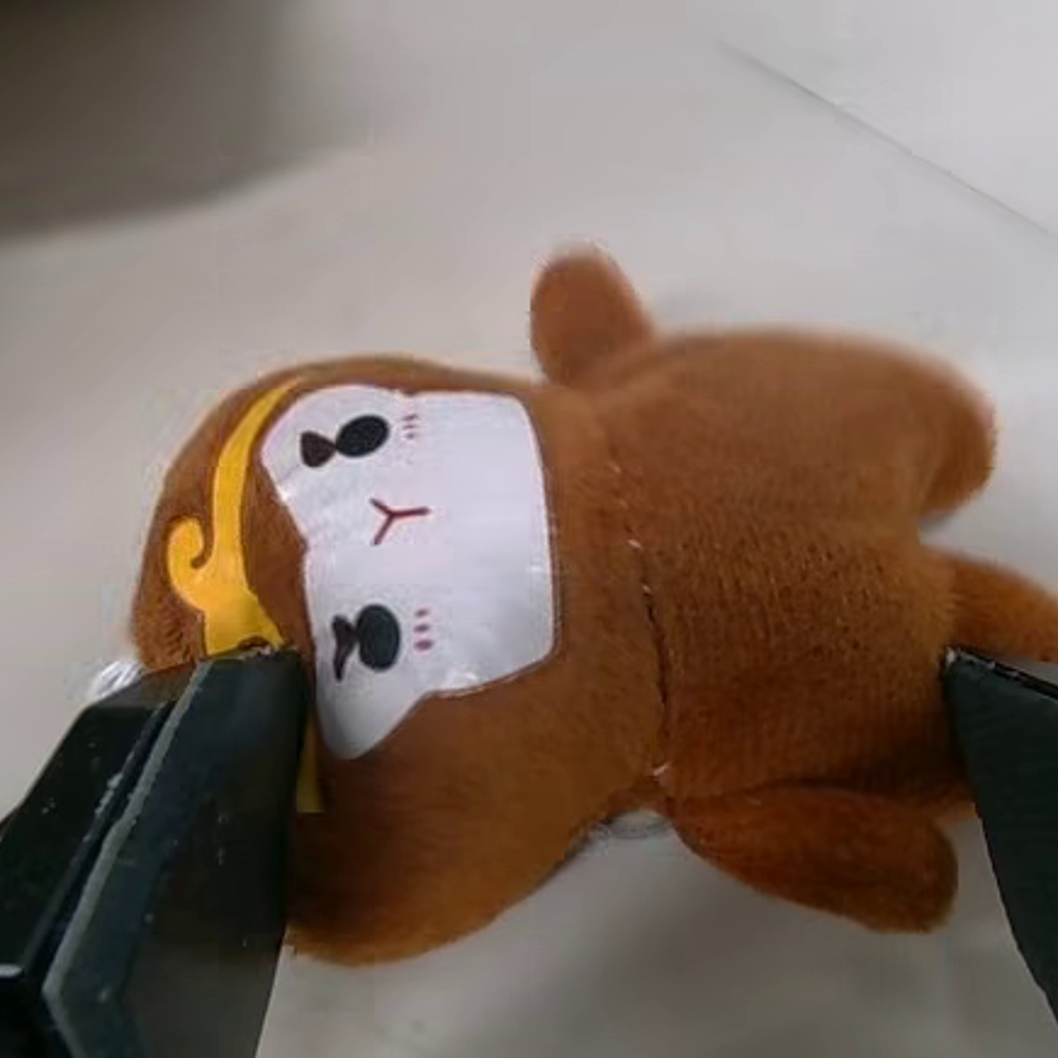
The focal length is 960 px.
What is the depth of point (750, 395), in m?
0.105
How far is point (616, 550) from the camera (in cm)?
9.4
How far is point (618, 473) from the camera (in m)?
0.098
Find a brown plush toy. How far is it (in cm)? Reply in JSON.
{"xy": [674, 609], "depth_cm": 9.2}
